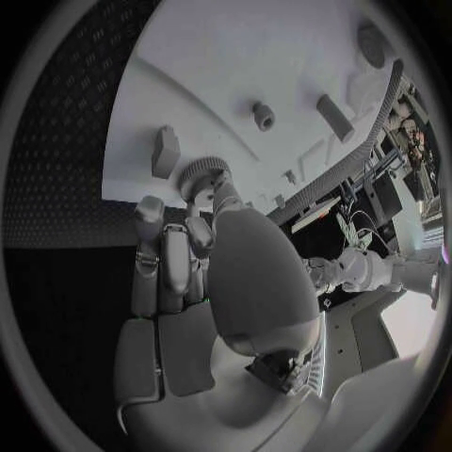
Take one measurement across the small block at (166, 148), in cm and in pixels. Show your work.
True span ≈ 3.1 cm
Opposite edges: (161, 178), (171, 127)
Span in the image = sqrt((171 - 161)^2 + (178 - 127)^2) = 52 px
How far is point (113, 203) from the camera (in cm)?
11.0
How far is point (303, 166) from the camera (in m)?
0.188
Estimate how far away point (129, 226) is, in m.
0.154
